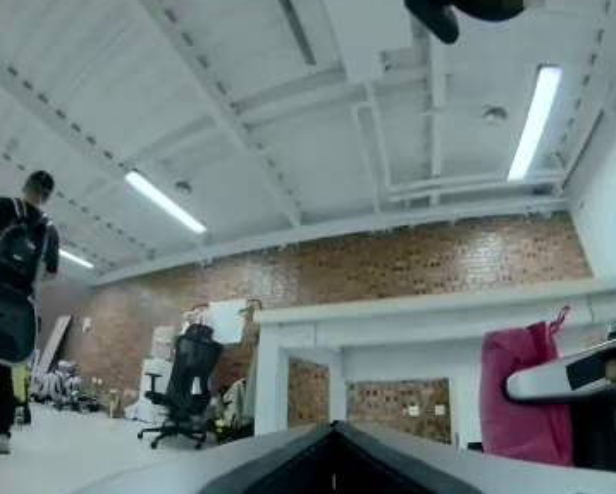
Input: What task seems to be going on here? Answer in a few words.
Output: Possibly handling a pink cloth item
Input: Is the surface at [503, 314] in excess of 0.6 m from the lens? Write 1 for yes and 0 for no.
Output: 0
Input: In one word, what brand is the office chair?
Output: Unknown
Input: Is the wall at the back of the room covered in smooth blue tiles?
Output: No, the back wall is made of brownish-red brick.
